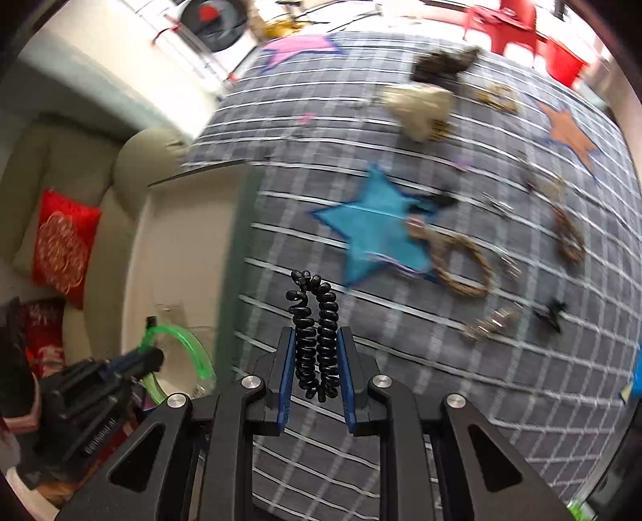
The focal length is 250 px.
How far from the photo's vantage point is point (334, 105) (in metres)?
0.264

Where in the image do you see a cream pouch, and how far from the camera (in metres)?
(421, 106), 0.183 metres

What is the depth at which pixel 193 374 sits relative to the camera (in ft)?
0.854

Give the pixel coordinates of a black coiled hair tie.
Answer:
(315, 341)

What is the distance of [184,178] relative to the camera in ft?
0.944

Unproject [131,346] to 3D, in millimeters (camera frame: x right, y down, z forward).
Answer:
(-286, 114, 296)

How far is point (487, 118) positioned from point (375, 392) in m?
0.321

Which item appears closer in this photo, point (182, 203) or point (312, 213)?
point (312, 213)

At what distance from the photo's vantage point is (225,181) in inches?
10.98

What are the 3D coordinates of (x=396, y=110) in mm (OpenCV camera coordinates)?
(81, -162, 197)

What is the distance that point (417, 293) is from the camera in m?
0.202

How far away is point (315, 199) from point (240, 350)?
0.176m

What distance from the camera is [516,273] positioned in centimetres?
17.3

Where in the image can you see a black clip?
[552, 315]

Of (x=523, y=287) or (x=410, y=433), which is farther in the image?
(x=523, y=287)

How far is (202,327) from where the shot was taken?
0.862ft

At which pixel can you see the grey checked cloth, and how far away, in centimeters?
[441, 381], 18.1 centimeters

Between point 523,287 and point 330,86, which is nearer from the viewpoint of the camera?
point 523,287

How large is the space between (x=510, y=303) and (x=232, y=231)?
276 mm

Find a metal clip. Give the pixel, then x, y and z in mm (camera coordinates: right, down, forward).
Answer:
[488,325], at (151, 45, 173)

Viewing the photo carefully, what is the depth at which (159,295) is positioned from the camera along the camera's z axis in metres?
0.297

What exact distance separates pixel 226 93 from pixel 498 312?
1.527 m

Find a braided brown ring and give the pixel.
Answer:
(462, 265)
